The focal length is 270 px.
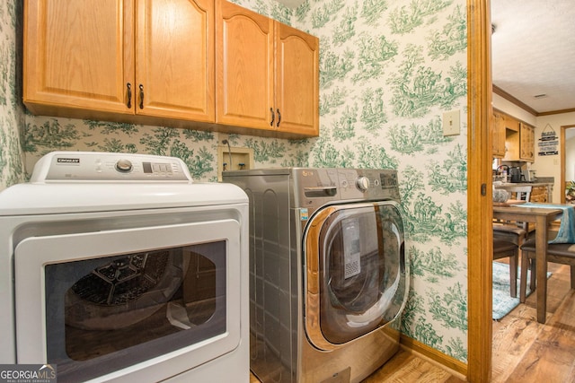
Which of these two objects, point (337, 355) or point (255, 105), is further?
point (255, 105)

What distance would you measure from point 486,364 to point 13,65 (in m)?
2.46

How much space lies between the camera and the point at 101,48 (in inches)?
48.4

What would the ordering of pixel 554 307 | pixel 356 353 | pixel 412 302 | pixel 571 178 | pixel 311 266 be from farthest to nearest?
1. pixel 571 178
2. pixel 554 307
3. pixel 412 302
4. pixel 356 353
5. pixel 311 266

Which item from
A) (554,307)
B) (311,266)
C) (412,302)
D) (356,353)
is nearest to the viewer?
(311,266)

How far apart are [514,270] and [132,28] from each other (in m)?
3.26

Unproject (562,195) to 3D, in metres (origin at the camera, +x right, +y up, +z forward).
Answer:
(5.72, -0.09, 5.53)

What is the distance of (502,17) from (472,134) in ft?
6.97

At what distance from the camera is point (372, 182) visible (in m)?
1.35

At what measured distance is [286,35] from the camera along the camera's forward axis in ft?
6.14

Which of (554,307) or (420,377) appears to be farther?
(554,307)

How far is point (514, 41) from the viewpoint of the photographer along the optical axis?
2.91 meters

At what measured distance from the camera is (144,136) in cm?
162

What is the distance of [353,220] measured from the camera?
3.98 ft

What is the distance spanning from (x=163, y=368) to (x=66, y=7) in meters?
1.50

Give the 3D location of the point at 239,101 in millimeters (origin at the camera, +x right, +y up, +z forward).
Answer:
(-298, 556, 1648)

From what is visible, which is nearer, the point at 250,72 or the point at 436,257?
the point at 436,257

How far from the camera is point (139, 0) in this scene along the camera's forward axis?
131cm

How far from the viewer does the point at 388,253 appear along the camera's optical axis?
1.38 metres

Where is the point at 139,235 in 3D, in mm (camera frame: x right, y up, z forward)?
(-422, -126, 760)

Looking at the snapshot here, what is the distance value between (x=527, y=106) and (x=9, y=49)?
24.3ft

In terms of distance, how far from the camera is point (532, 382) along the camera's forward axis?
1318 millimetres

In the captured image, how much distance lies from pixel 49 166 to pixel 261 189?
776 mm
